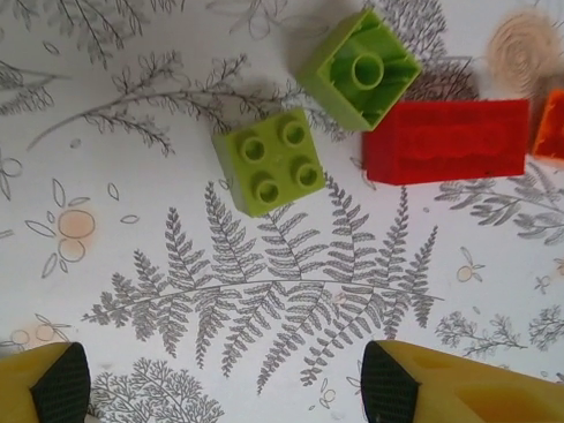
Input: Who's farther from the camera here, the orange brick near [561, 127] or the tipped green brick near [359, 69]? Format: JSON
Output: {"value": "orange brick"}
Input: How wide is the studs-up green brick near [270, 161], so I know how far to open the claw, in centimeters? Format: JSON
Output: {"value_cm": 3.3}
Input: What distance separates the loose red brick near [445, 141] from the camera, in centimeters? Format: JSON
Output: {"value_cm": 17.6}
